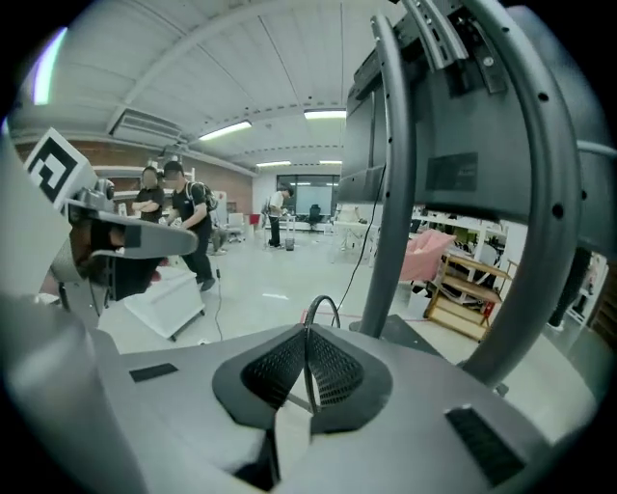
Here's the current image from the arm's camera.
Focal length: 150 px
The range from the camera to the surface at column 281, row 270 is 237.5 centimetres.
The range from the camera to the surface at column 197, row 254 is 150.5 centimetres.
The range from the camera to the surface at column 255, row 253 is 319.7 centimetres.
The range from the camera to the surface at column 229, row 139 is 295.4 centimetres.
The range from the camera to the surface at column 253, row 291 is 170.2 centimetres.
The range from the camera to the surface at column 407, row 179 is 18.2 centimetres.
